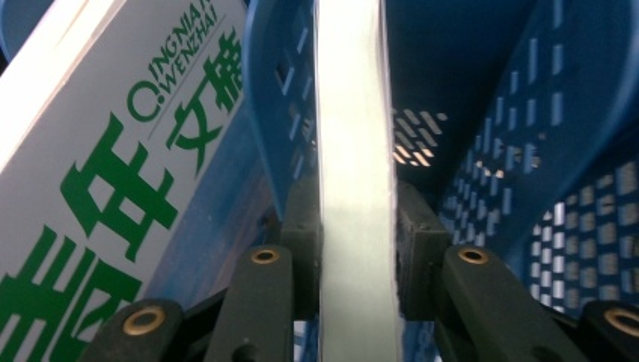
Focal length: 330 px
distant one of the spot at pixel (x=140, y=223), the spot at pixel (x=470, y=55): The spot at pixel (x=470, y=55)
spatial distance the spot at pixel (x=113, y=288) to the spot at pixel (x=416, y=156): 0.229 m
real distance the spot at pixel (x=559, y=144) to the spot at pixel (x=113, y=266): 0.155 m
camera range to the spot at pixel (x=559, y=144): 0.087 m
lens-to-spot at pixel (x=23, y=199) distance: 0.093 m
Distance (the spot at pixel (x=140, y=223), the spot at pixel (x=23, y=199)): 0.044 m
